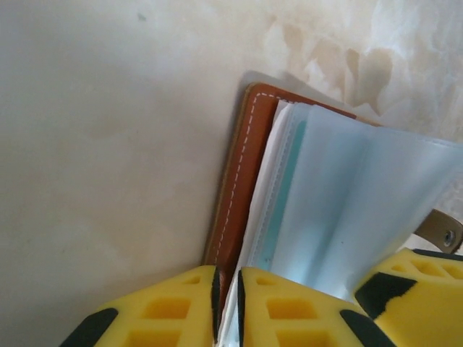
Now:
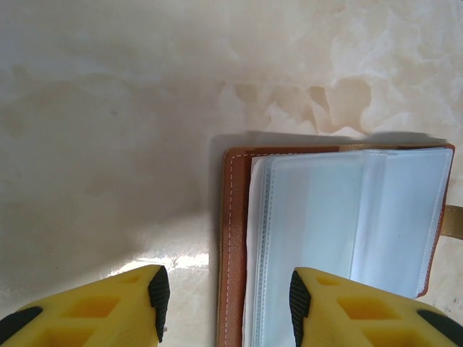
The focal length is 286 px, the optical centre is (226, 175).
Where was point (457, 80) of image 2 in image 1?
[447, 77]
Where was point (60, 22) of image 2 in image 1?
out of view
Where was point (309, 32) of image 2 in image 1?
out of view
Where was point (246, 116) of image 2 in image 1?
[287, 67]
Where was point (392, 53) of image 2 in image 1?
[415, 33]
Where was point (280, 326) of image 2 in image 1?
hidden
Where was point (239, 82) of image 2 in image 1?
[289, 22]
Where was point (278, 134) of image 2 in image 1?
[312, 96]
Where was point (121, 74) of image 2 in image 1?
out of view
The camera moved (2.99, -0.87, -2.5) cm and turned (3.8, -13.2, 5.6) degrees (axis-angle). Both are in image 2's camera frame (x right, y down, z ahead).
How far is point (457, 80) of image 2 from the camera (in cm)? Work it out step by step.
Same point in image 1: (447, 77)
Lens distortion: small
Corrected for the turn = (447, 77) rotated by (-3.8, 13.2, -5.6) degrees = (555, 48)
Shift in x = 555 − 457 = 98 px
Pixels from centre = 555 − 226 = 329 px
Depth = (focal length × move right − pixels from centre × move ahead) ÷ shift = (286 × 2.99 − 329 × (-2.5)) ÷ 98 = (855.14 − (-822.5)) ÷ 98 = 1677.64 ÷ 98 = 17.1 cm
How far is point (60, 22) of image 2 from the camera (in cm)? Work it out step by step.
Same point in image 1: out of view, so can't triangulate
Depth ≈ 8.2 cm
